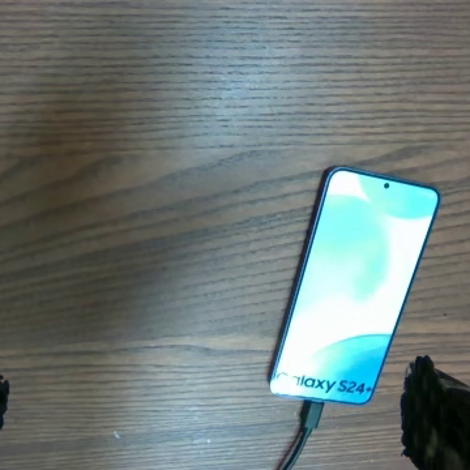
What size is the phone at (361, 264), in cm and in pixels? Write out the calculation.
Real span ≈ 15.8 cm
Edges: (324, 400), (385, 176)
Span in pixels = √((385 - 324)² + (400 - 176)²) = 232 px
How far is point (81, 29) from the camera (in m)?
0.23
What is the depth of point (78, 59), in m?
0.23
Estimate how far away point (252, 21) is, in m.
0.23
